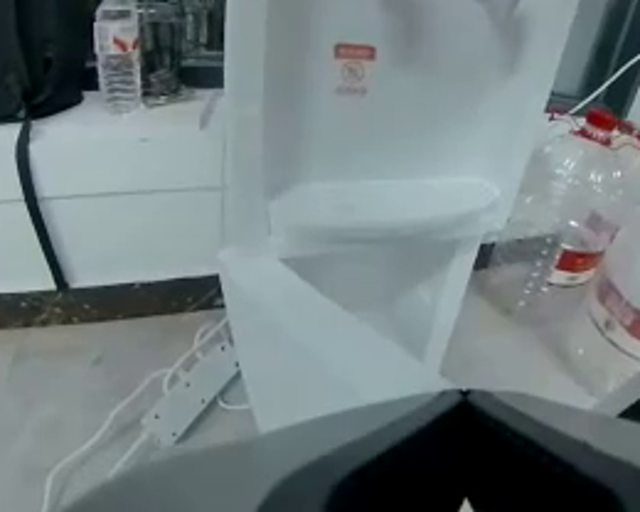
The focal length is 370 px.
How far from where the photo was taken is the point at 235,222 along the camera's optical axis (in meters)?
0.329

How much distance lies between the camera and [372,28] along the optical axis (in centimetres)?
26.8

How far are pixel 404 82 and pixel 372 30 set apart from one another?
54mm

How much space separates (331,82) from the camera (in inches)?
11.55

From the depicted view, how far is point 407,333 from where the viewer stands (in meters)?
0.656

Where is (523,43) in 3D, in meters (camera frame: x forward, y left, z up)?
(0.278, -0.179, 0.204)

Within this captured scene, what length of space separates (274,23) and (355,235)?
0.593ft

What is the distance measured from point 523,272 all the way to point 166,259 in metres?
0.772

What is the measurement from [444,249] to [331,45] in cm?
31.4

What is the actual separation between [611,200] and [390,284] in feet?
1.620

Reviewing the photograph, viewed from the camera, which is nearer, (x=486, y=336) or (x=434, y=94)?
(x=434, y=94)

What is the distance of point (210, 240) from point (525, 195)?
67.3cm

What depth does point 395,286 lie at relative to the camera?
653 millimetres

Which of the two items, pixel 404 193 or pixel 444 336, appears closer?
pixel 404 193

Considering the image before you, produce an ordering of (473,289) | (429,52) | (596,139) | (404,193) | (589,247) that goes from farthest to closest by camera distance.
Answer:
(473,289) → (589,247) → (596,139) → (404,193) → (429,52)

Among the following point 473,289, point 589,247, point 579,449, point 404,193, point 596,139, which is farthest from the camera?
point 473,289

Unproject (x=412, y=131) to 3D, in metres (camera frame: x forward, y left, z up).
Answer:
(0.331, -0.082, 0.117)

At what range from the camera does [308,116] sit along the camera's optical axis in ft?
1.013

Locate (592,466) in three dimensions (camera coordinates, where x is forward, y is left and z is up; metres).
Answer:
(0.055, -0.049, -0.044)

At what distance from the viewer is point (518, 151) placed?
1.114 ft

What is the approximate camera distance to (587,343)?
61.4 centimetres

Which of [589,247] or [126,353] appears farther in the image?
[126,353]

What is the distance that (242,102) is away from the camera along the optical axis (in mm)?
265
